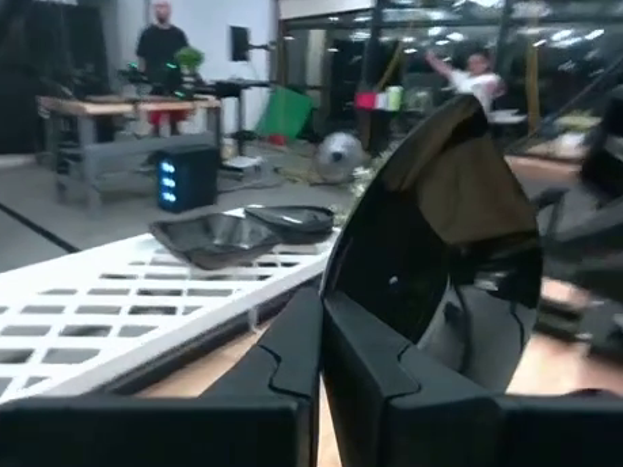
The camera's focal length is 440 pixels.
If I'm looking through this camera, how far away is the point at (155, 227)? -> Its depth is about 35.1 centimeters.
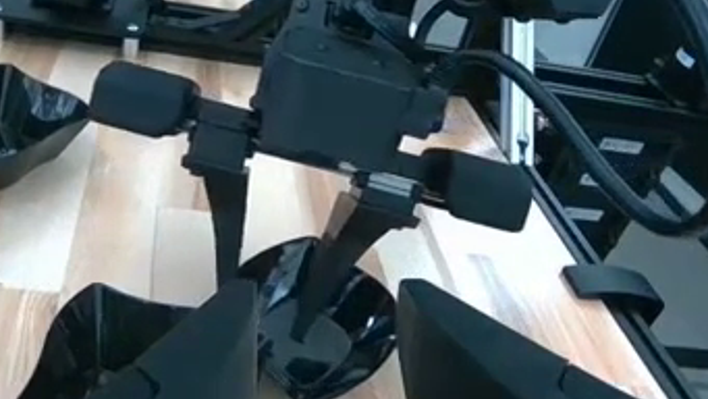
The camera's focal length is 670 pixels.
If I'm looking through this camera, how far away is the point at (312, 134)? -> Its depth is about 25.3 centimeters.
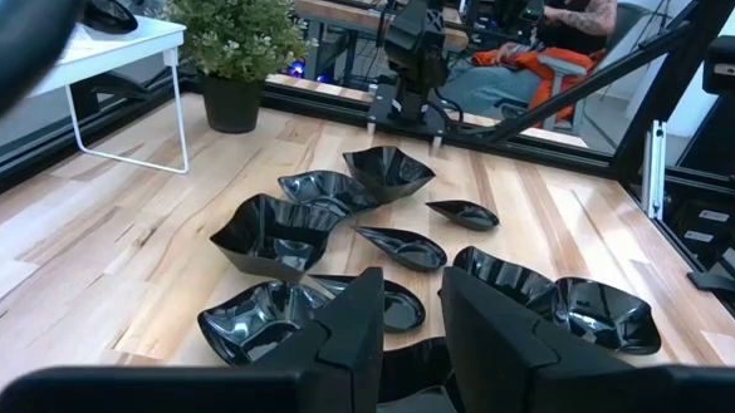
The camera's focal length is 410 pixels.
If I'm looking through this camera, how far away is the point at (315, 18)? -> Its depth is about 182.4 centimeters.
